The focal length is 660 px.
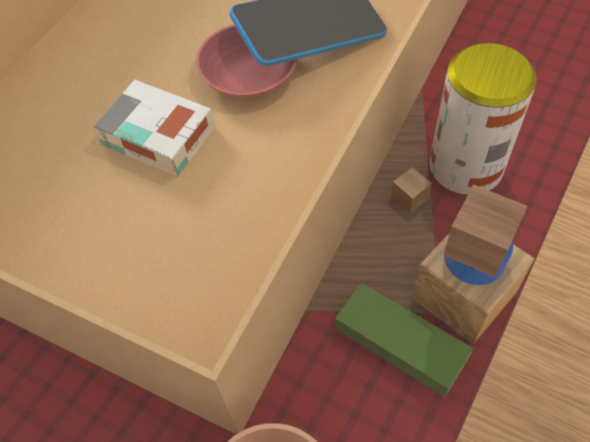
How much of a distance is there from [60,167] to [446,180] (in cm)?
35.4

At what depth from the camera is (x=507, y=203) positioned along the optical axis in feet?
1.434

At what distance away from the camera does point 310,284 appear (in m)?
0.516

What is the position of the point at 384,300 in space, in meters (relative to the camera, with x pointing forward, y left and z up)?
(0.513, -0.070, -0.062)

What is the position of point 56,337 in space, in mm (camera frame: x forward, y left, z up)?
(502, 179, -88)

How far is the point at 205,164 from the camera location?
24.20 inches

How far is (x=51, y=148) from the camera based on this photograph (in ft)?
2.078

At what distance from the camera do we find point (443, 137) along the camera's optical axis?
544mm

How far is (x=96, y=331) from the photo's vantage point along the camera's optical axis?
42.2 centimetres

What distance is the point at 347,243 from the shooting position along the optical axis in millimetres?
565

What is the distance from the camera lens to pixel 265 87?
25.86 inches

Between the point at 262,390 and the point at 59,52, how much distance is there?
432 mm

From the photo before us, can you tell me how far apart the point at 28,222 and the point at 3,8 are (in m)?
0.226

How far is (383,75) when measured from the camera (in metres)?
0.504

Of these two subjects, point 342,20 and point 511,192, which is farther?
point 342,20

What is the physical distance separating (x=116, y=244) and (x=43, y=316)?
12.3 cm

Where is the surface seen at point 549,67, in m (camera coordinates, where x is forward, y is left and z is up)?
(0.664, -0.256, 0.154)

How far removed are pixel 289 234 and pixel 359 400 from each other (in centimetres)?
15.3

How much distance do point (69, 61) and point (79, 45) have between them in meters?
0.024
